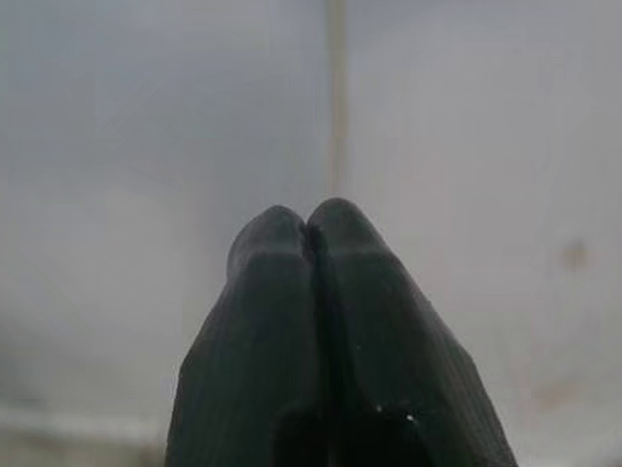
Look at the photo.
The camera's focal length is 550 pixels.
Prompt: What's the depth of pixel [266, 105] in this frame? (Unit: centimetres) Reply in plain English.
Response: I'd say 24.3 centimeters.

Prompt: Please tell me the depth of pixel [391, 161] as seen from the camera. (Unit: centimetres) Reply in plain English.
Response: It's about 26.3 centimeters away.

Prompt: How far away does pixel [351, 373] sit from the point where this was shot? (Unit: centimetres) Reply in plain English.
Response: 6.3 centimeters or so.

Prompt: Could you figure out which of pixel [257, 128] and pixel [300, 8] is farther away? Reply in plain English.
Response: The farther one is pixel [257, 128].

Prompt: Judge whether pixel [434, 64] lies more than 10 centimeters away from the camera.
Response: yes

Prompt: camera to pixel [440, 87] distance pls
(Unit: centimetres) Reply in plain English.
Response: 22.8 centimeters.

Prompt: How much is the distance from pixel [440, 87] to pixel [391, 161]? (Unit: centimetres) Reply in plain English.
Response: roughly 4.6 centimeters

